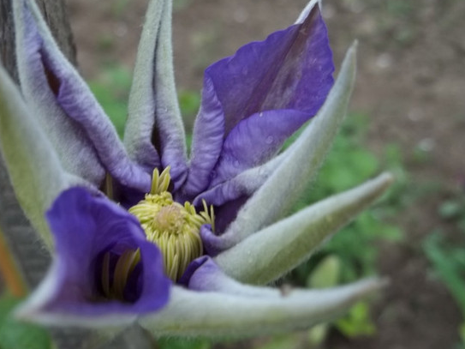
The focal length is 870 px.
### please estimate depth for the flower petal located at (252, 309)
Answer in centimetres. Reply in plain English.
The camera is separated from the flower petal located at (252, 309) by 17.7 centimeters.

### the spot at (346, 243) vs the purple petal located at (68, 92), which is further away
Reply in plain English.
Ranking the spot at (346, 243) and the purple petal located at (68, 92) by depth, the farther comes out as the spot at (346, 243).

### Is the distance from the camera to the flower center located at (172, 225) smaller than the distance from the camera to the spot at (456, 213)?
yes

### I want to know how far the flower petal located at (252, 309) is from the flower center located at (172, 225). Answer in centimetres. Reply in plain English.
Going straight from the flower petal located at (252, 309) to the flower center located at (172, 225) covers 4.1 centimeters.

